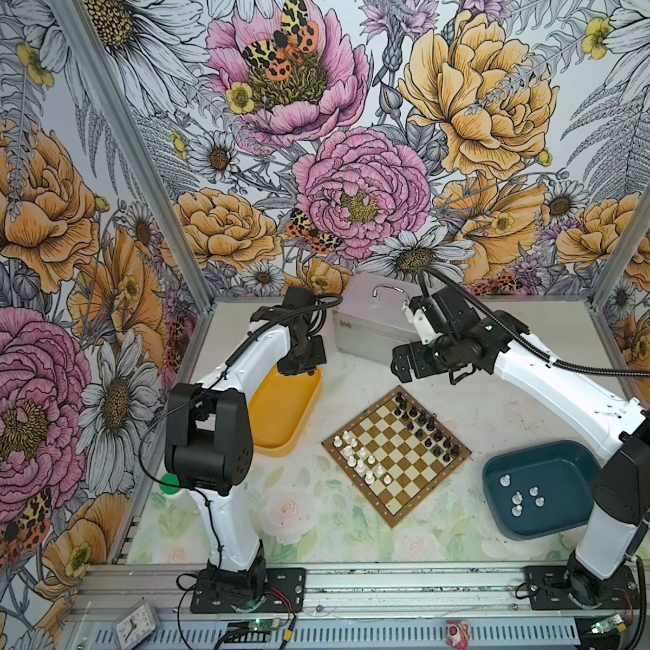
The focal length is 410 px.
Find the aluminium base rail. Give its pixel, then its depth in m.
(475, 588), 0.769 m
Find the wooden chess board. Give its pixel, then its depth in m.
(389, 454), 0.913 m
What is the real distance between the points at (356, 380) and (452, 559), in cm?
46.8
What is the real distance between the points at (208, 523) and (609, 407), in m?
0.550
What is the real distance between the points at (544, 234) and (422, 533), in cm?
81.8
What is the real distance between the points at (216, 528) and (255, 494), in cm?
29.4
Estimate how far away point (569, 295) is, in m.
1.297
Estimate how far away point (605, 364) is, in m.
1.108
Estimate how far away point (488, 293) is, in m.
1.294
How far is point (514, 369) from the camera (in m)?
0.552
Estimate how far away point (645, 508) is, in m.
0.477
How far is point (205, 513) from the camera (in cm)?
56.8
